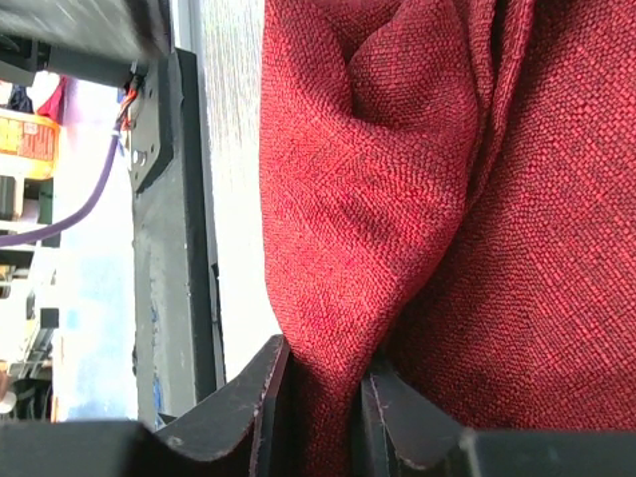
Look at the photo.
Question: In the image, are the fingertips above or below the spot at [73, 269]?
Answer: below

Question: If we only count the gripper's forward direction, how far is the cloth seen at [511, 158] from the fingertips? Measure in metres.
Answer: 0.01 metres

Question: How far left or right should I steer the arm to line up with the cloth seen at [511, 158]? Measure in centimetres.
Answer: 4 centimetres right

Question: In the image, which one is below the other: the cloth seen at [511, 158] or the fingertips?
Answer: the fingertips

